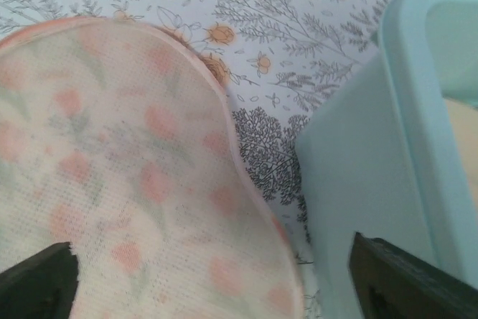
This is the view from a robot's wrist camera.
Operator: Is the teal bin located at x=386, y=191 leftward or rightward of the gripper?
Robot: Right
